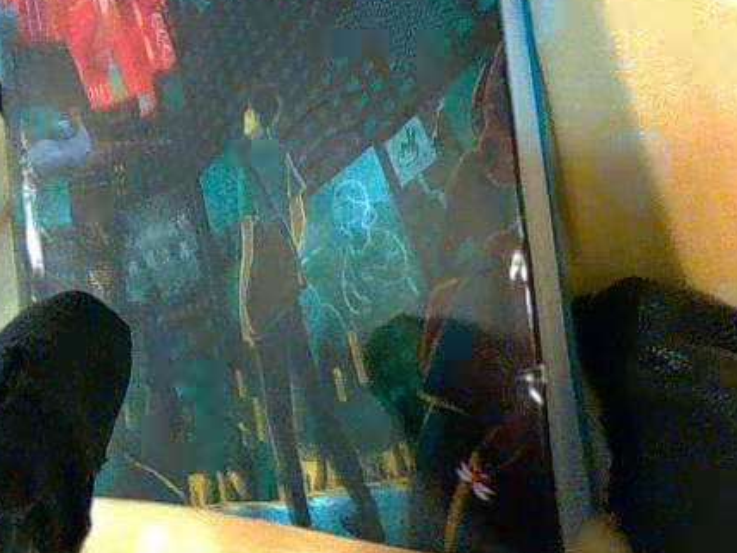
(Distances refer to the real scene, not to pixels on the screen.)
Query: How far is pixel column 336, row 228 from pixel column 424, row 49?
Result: 3.0 centimeters
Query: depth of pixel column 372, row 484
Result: 10.9 centimeters
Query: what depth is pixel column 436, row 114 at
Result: 9.7 centimeters
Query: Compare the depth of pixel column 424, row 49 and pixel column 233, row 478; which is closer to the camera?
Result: pixel column 424, row 49
